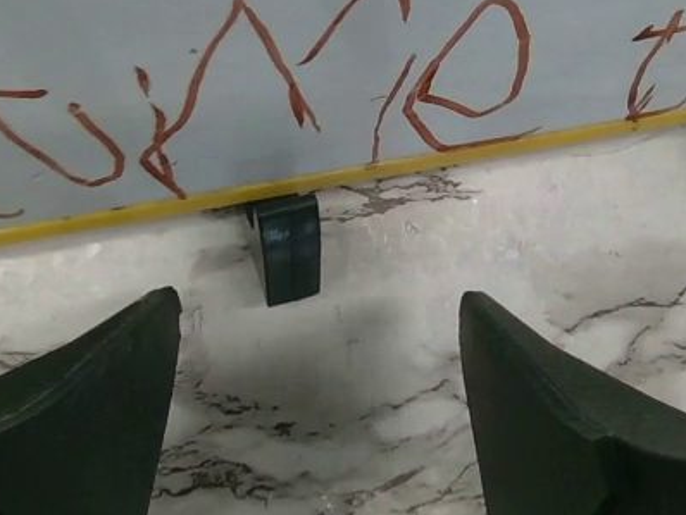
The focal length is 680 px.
Q1. The whiteboard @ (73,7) is on the left or the right of the end effector? Format: JSON
A1. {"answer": "left"}

